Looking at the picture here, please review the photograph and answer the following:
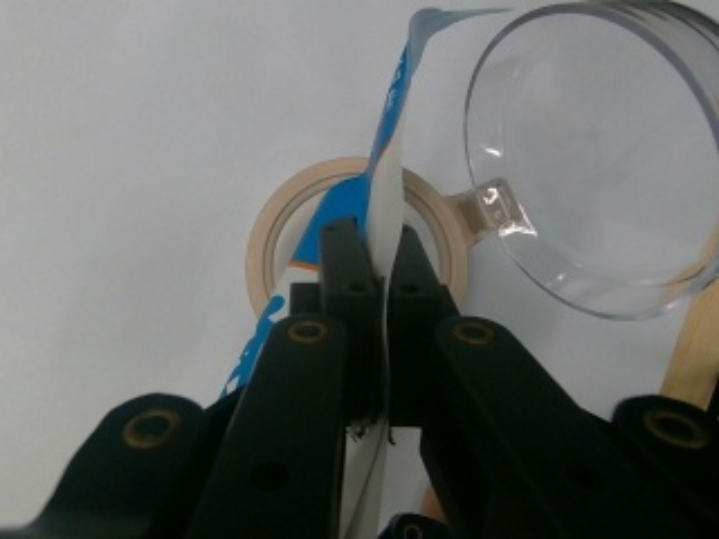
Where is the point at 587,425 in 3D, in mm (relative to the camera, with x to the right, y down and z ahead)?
(27, 19, 60)

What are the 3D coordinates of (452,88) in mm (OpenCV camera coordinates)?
(51, -101, 274)

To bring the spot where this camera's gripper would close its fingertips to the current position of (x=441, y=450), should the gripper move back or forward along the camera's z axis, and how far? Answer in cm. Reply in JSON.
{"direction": "back", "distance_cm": 3.3}

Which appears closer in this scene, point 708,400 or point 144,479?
point 144,479

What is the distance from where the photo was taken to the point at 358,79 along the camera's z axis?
270mm

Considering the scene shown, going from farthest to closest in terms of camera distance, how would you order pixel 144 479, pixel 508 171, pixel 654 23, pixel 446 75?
pixel 446 75, pixel 508 171, pixel 654 23, pixel 144 479

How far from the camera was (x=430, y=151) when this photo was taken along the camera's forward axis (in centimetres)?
27.2

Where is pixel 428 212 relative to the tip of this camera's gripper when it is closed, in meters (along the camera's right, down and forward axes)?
(0.021, -0.023, 0.065)

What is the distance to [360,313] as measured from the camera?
8.8cm

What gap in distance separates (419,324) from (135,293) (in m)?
0.213

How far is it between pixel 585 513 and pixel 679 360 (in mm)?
287

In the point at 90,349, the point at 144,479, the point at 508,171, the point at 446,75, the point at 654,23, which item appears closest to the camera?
the point at 144,479

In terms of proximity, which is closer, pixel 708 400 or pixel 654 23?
pixel 654 23

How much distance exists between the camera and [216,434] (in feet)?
0.216

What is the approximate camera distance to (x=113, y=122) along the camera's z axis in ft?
0.847

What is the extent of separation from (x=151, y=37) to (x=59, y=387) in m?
0.198

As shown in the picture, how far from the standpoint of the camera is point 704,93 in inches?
3.42

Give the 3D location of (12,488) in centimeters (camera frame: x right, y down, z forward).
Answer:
(-18.6, 11.7, 24.7)

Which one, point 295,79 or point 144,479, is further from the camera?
point 295,79

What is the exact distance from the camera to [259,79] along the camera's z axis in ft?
0.870

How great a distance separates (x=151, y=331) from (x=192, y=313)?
2.4cm

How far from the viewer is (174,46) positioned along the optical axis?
0.262m

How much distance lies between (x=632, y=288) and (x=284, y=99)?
201 mm

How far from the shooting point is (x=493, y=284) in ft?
0.898

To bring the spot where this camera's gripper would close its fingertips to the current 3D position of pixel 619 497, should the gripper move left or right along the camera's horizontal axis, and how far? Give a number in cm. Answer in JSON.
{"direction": "right", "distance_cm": 2.3}

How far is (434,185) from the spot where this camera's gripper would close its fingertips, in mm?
171

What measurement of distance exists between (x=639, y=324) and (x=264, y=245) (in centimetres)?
22.3
